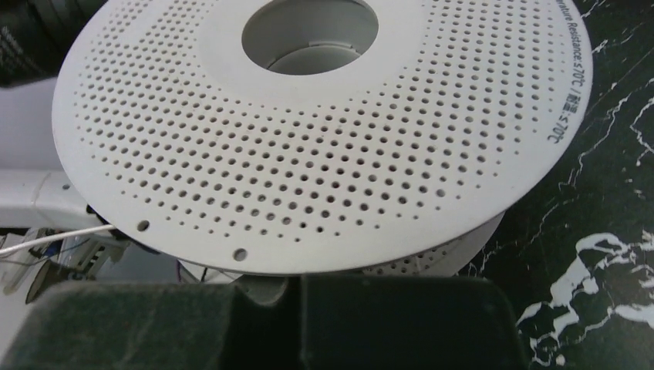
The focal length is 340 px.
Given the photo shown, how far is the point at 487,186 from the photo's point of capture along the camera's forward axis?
0.288 feet

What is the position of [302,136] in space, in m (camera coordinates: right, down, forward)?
(-0.008, -0.016, 0.103)

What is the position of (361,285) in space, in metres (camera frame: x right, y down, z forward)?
(0.003, 0.010, 0.033)

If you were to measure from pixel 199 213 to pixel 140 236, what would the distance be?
0.016 metres

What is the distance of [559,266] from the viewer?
19.4 cm

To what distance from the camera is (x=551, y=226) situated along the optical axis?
206 mm

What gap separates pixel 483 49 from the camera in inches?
4.54

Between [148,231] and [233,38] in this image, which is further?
[233,38]

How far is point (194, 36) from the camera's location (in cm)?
13.5

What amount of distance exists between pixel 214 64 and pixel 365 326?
120mm

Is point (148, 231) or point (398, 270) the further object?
point (398, 270)

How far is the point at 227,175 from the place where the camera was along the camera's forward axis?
9.9cm

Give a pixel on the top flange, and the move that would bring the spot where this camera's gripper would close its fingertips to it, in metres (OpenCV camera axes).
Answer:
[308,146], offset (0.002, -0.030, -0.049)

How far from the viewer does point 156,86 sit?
121 mm

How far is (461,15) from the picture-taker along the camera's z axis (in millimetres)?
128

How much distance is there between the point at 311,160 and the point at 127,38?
10.4 cm

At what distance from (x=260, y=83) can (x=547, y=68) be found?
0.096 m

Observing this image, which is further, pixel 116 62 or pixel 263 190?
pixel 116 62
